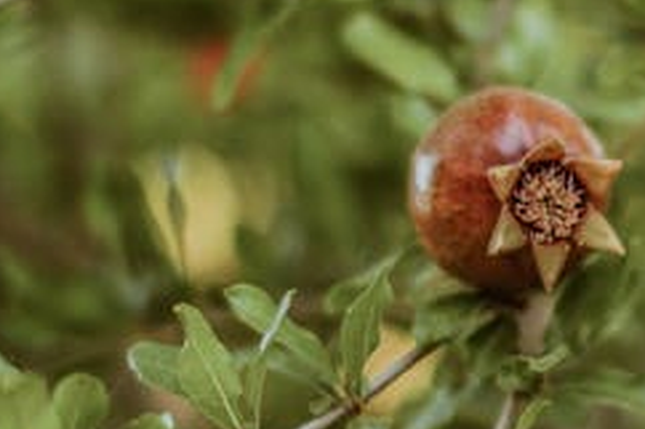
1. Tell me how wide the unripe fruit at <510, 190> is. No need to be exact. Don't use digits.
Forty-eight millimetres
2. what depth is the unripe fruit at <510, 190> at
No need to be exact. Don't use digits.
Four hundred eighty-five millimetres
